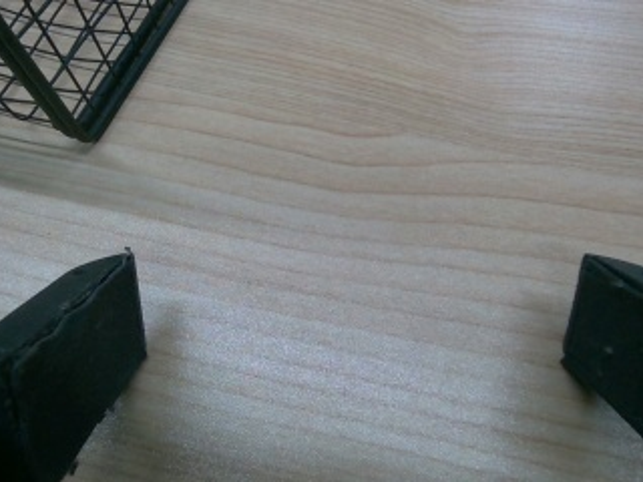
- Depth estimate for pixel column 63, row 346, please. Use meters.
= 0.060
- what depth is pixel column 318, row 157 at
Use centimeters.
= 11.9
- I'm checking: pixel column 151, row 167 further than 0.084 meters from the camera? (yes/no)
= Yes.
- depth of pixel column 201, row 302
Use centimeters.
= 10.1
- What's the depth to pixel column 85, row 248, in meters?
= 0.107
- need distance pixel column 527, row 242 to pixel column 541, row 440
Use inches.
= 1.8
